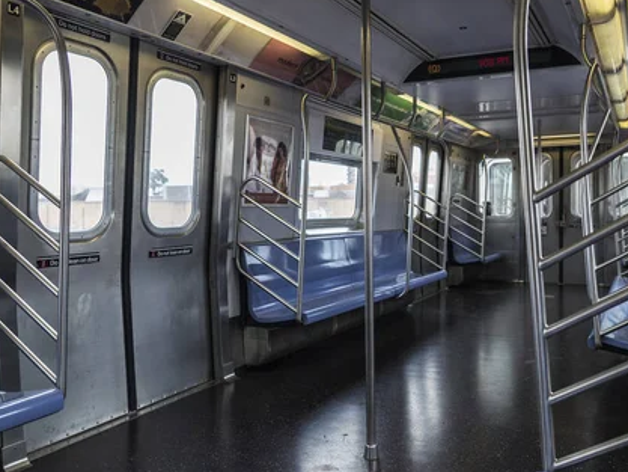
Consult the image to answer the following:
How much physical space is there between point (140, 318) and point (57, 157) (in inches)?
45.2

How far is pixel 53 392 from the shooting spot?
8.23 ft

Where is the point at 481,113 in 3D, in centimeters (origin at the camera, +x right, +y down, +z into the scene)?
(210, -153, 707)

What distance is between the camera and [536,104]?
6482 mm

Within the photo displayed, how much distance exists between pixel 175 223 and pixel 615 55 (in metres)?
3.11

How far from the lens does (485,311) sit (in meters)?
7.08

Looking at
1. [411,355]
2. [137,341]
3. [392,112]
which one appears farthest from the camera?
[392,112]

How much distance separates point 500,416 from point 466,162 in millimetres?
6878

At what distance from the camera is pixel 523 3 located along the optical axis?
132 centimetres

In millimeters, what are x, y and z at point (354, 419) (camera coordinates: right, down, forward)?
(251, 1118, 3507)

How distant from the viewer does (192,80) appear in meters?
4.14

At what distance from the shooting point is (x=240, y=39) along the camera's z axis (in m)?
3.94

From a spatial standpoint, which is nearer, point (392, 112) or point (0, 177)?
point (0, 177)

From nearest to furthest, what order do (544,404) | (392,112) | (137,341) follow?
(544,404)
(137,341)
(392,112)

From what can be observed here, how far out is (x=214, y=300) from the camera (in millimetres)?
4352

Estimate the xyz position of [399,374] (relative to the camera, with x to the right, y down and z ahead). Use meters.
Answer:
(0.67, 1.08, 4.44)

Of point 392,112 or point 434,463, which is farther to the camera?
point 392,112

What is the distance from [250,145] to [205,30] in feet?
3.69

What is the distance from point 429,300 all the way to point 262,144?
13.5 ft

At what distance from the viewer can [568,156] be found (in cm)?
967

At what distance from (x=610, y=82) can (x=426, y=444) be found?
2903mm

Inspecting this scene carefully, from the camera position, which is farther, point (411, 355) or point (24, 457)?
point (411, 355)

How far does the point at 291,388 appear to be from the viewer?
4160mm
